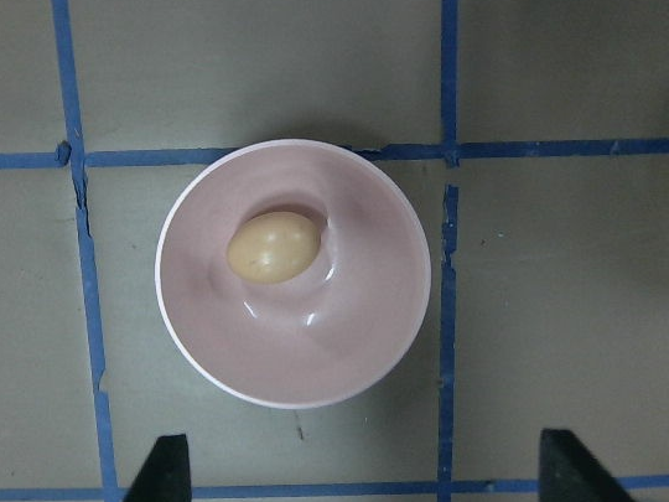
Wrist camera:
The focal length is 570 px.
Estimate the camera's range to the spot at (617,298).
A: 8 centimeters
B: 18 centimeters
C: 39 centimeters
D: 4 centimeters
C: 39 centimeters
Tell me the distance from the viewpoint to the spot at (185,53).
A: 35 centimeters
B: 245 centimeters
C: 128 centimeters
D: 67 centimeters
A: 35 centimeters
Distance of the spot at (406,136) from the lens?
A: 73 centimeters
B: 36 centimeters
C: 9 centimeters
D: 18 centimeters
B: 36 centimeters
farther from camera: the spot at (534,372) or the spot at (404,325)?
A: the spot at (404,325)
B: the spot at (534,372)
B: the spot at (534,372)
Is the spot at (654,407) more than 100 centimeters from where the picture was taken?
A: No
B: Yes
A: No
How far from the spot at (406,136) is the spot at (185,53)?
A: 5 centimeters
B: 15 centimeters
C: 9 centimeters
B: 15 centimeters
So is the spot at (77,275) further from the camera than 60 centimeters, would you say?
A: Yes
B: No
B: No
